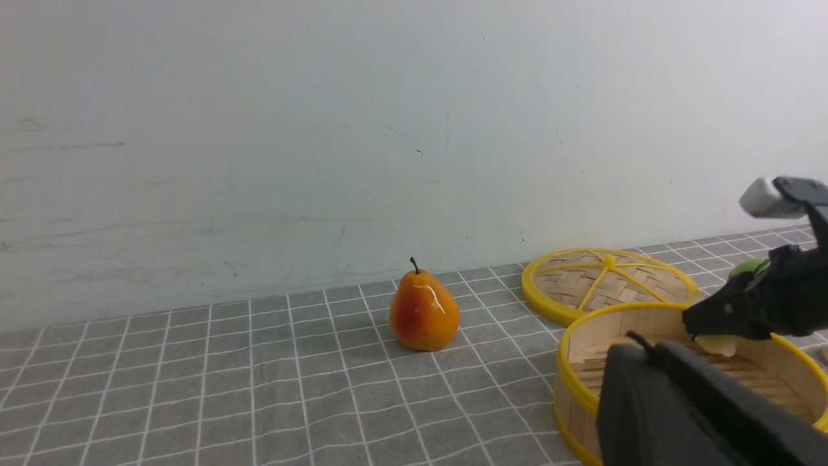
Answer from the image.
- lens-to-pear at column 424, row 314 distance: 24 inches
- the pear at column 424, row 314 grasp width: 3 inches
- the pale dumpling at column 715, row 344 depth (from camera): 19 inches
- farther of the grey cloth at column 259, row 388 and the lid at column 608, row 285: the lid
